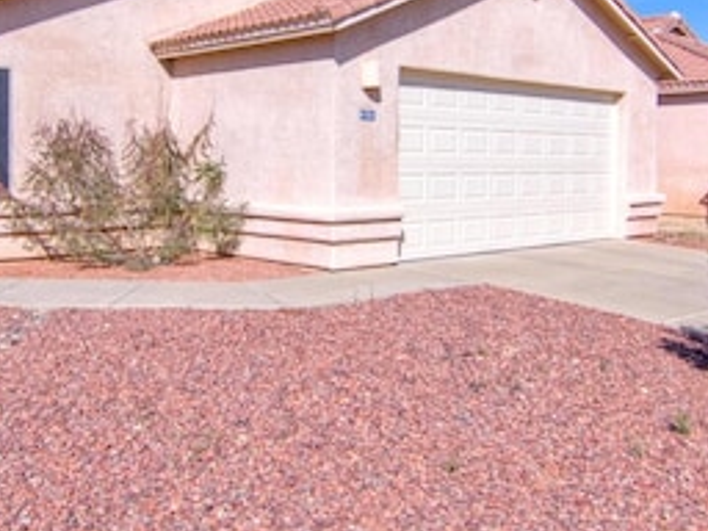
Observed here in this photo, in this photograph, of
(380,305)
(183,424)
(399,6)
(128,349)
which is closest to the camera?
(183,424)

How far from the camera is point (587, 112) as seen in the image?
14603 mm

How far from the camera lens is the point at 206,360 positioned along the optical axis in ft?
21.5

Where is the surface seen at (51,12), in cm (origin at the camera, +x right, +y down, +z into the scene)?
(-396, -330, 1167)

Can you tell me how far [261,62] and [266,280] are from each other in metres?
3.10

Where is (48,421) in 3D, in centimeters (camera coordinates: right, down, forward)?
(-175, 88, 537)

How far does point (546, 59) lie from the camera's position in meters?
13.4

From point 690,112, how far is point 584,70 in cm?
723

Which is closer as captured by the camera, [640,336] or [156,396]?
[156,396]

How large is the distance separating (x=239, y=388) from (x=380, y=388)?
0.89 meters

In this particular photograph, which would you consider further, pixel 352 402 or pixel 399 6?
pixel 399 6

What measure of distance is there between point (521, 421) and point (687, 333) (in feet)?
10.3

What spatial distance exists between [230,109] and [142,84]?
1.47m

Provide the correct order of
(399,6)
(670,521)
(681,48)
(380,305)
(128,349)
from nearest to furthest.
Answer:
(670,521) < (128,349) < (380,305) < (399,6) < (681,48)

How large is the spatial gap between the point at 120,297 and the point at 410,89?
4.80m

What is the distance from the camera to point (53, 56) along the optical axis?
1176 centimetres

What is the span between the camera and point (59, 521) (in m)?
4.22

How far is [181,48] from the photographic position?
12.4 meters

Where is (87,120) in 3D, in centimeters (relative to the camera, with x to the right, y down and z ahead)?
(-356, -194, 1210)

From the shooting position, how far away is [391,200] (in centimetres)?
1155

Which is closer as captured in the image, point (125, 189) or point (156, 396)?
point (156, 396)

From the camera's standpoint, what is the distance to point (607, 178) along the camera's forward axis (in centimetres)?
1523

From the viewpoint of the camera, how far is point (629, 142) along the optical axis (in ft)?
49.9
